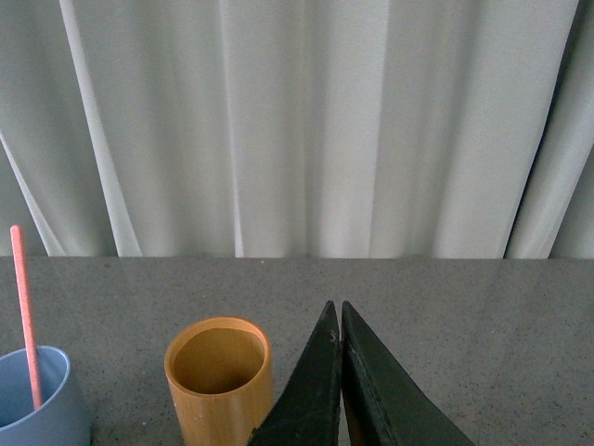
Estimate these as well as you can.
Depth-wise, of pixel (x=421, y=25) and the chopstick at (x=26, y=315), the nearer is the chopstick at (x=26, y=315).
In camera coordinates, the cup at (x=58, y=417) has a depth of 28.9 centimetres.
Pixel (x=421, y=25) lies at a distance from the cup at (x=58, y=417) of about 55.2 centimetres.
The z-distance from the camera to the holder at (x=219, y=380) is 34.0 centimetres.
